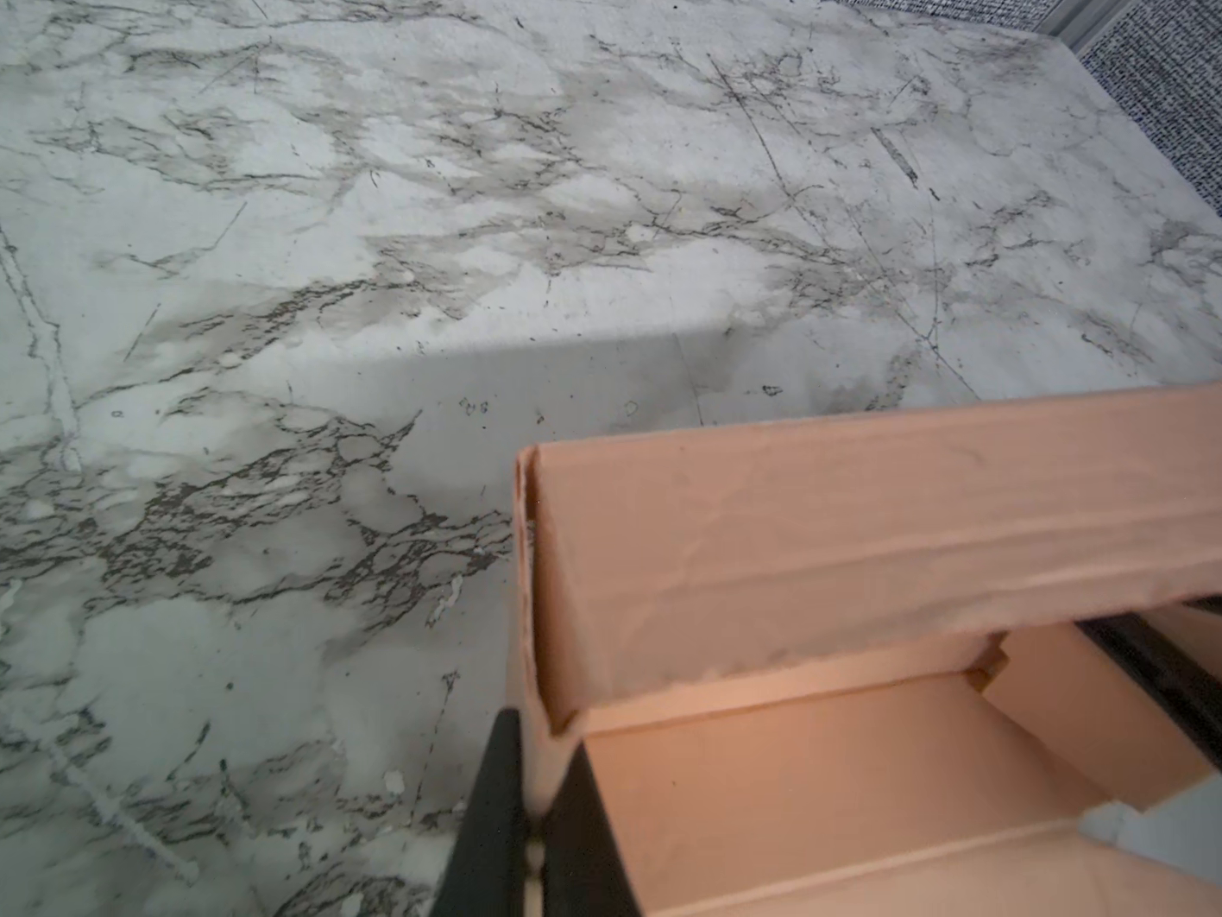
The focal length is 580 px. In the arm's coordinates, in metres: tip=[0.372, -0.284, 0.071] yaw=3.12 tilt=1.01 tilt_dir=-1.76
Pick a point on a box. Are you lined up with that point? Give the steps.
Box: at (843, 526)
Going straight down, the gripper lands at: (525, 748)
Error right in the image ≈ 0.039 m
Error up in the image ≈ 0.027 m
Image right, in the arm's axes = (cos(yaw), sin(yaw)) = (cos(3.12), sin(3.12)) = (-1.000, 0.022)
Image up, in the arm's axes = (-sin(yaw), cos(yaw)) = (-0.022, -1.000)
Move = error right * image right + error up * image up = 0.039 * (-1.000, 0.022) + 0.027 * (-0.022, -1.000) = (-0.040, -0.026) m
Goal = tip + move = (0.372, -0.284) + (-0.040, -0.026) = (0.332, -0.310) m
Distance to move = sqrt((-0.040)^2 + (-0.026)^2) = 0.048 m
Lined up (within 0.02 m)? 0.048 >= 0.02, so no
